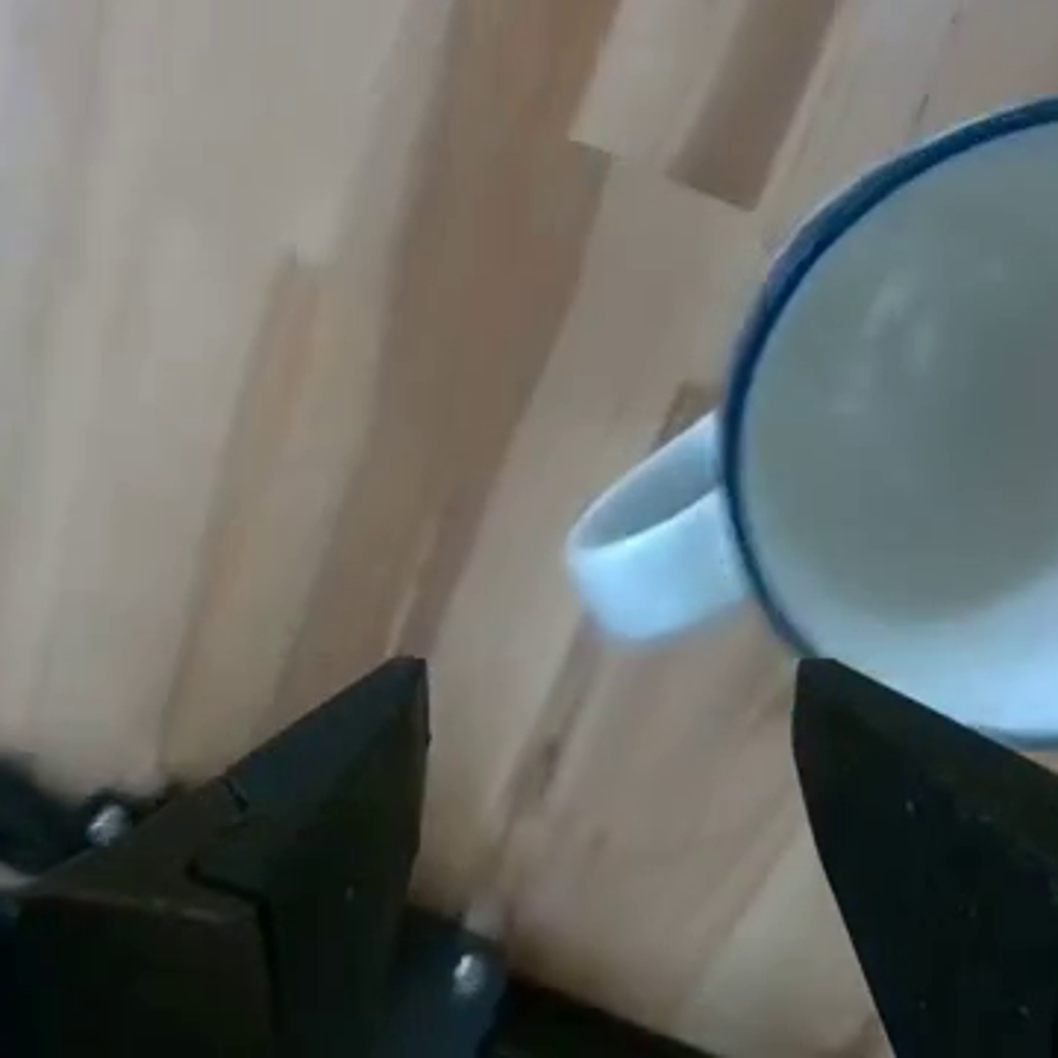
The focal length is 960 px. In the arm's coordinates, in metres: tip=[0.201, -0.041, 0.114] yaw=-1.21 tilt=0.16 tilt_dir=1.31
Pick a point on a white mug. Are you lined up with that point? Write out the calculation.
White mug: at (1050, 480)
Spot straight below the gripper: (637, 600)
Error right in the picture: about 0.057 m
Error up in the picture: about 0.020 m
Picture right, in the arm's axes = (cos(yaw), sin(yaw)) = (cos(-1.21), sin(-1.21)) = (0.353, -0.936)
Picture up, in the arm's axes = (-sin(yaw), cos(yaw)) = (0.936, 0.353)
Move = error right * picture right + error up * picture up = 0.057 * (0.353, -0.936) + 0.020 * (0.936, 0.353) = (0.039, -0.046) m
New position = tip + move = (0.201, -0.041) + (0.039, -0.046) = (0.240, -0.087) m
Length of the move = sqrt(0.039^2 + (-0.046)^2) = 0.060 m
Lined up (within 0.02 m)? 0.060 >= 0.02, so no
